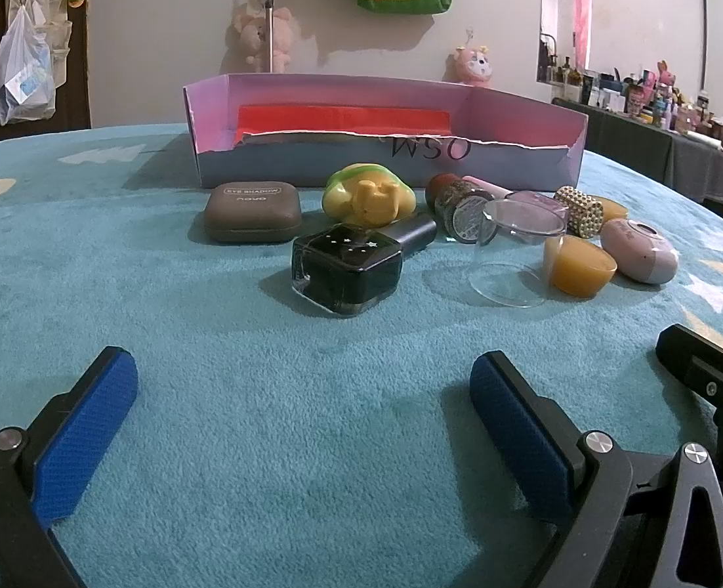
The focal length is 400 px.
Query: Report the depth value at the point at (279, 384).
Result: Roughly 0.115 m.
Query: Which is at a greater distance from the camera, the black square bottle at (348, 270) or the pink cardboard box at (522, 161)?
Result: The pink cardboard box.
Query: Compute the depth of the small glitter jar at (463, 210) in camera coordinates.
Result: Roughly 0.202 m.
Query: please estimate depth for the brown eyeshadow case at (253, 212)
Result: Roughly 0.184 m.
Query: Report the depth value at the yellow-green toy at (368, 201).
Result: Roughly 0.185 m.
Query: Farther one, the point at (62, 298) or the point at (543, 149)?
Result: The point at (543, 149).
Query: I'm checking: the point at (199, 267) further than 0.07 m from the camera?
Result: Yes.
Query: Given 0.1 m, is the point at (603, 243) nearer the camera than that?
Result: No.
